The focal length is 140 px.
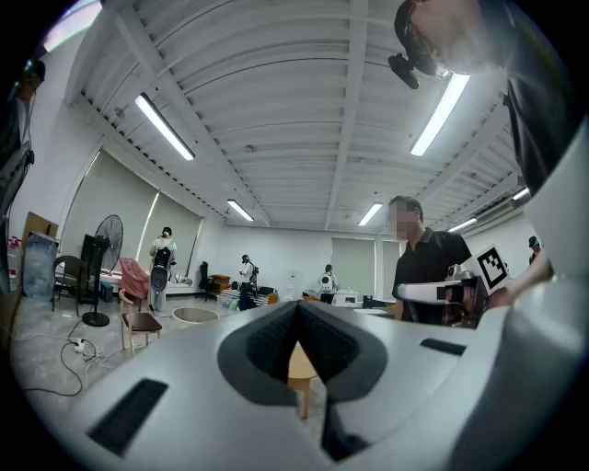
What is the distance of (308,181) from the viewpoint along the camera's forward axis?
2549 mm

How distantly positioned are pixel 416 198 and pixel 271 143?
10.024 ft

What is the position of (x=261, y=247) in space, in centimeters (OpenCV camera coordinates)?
(-113.6, 46.7, 465.8)

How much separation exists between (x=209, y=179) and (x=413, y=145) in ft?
11.87

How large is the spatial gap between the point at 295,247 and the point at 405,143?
385.8cm

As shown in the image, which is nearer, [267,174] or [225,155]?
[225,155]

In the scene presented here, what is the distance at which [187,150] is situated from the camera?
146.8cm

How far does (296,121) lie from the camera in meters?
1.42

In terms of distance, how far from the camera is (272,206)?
372.1cm

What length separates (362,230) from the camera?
4.31m

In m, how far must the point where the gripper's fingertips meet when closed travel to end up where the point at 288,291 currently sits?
4.10

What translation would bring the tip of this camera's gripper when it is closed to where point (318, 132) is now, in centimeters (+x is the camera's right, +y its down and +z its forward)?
(29.5, -135.1, 142.8)

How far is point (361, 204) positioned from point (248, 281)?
339.9 centimetres

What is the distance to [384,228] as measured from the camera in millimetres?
3915

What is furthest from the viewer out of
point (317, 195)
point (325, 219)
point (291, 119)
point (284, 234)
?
point (284, 234)

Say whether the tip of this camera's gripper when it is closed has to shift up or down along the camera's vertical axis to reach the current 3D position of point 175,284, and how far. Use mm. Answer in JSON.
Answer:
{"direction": "down", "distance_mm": 1298}

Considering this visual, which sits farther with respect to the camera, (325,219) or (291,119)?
(325,219)

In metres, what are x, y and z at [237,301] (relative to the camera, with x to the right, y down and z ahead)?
(-1.503, 1.766, 3.305)

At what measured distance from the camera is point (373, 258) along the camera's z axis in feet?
14.04

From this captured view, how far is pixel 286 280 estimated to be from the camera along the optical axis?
425.9 centimetres

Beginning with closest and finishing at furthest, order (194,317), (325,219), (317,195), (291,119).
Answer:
(291,119), (194,317), (317,195), (325,219)

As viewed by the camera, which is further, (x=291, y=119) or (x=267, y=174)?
(x=267, y=174)

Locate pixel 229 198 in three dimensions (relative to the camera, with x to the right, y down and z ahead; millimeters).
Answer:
(-1753, -966, 3467)

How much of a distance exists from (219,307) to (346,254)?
405.1cm

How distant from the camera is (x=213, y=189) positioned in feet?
10.24

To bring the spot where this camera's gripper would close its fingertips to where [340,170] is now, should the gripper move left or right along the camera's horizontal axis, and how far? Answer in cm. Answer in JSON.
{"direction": "right", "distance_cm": 67.1}

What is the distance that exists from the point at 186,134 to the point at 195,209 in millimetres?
2599
